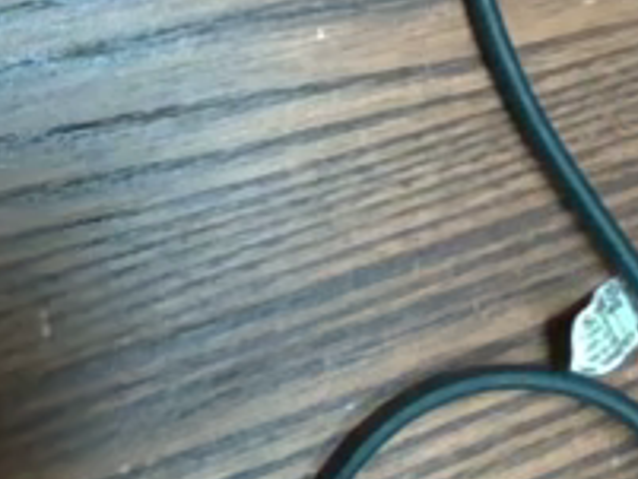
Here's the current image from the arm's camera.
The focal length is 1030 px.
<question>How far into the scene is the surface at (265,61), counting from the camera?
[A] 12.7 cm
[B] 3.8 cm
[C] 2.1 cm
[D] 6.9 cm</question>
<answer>[A] 12.7 cm</answer>
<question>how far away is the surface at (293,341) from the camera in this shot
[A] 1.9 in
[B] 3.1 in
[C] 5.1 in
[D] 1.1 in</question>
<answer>[C] 5.1 in</answer>
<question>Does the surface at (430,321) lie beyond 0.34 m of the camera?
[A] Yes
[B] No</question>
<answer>[B] No</answer>
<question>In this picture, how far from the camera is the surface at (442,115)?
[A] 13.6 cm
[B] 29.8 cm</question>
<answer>[A] 13.6 cm</answer>
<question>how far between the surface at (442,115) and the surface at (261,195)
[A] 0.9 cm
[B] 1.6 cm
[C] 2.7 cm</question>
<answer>[C] 2.7 cm</answer>
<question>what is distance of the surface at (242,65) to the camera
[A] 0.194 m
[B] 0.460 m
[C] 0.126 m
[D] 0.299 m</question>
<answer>[C] 0.126 m</answer>
